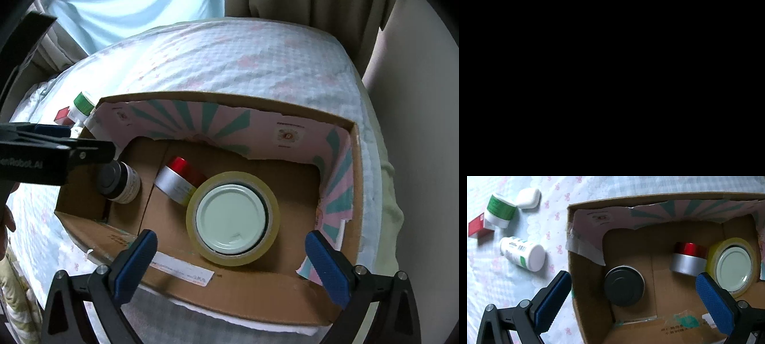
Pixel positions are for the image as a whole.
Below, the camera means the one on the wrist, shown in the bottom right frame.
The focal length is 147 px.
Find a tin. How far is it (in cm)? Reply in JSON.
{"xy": [686, 260], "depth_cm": 16.8}
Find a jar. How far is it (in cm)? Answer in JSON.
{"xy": [624, 290], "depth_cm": 16.9}
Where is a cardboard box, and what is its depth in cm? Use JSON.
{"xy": [591, 335], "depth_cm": 12.6}
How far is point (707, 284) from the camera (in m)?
0.09
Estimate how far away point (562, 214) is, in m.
0.24
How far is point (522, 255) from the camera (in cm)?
18.4
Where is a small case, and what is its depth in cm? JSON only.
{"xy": [528, 198], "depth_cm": 23.4}
